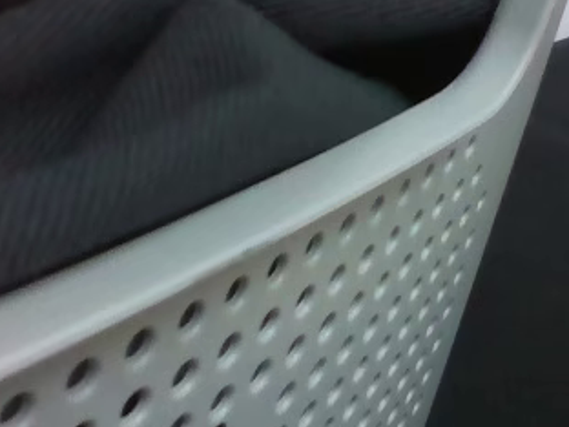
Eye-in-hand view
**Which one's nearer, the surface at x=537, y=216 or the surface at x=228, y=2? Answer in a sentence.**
Depth-wise, of the surface at x=537, y=216 and the surface at x=228, y=2, the nearer is the surface at x=228, y=2.

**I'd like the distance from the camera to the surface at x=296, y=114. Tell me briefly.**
The surface at x=296, y=114 sits 154 mm from the camera.

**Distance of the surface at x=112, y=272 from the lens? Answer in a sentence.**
The surface at x=112, y=272 appears at a camera distance of 129 mm.

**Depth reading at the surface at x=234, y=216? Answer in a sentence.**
The camera sees the surface at x=234, y=216 at a depth of 143 mm.

